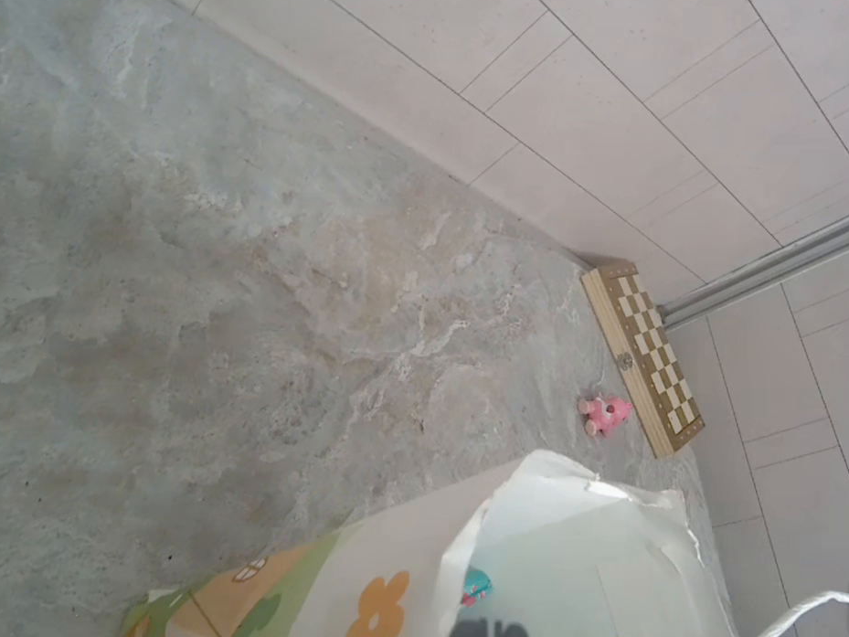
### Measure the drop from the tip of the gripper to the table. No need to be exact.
I'd estimate 30 cm.

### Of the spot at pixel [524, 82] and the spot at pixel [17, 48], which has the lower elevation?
It's the spot at pixel [17, 48].

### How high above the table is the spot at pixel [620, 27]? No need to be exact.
It's 23 cm up.

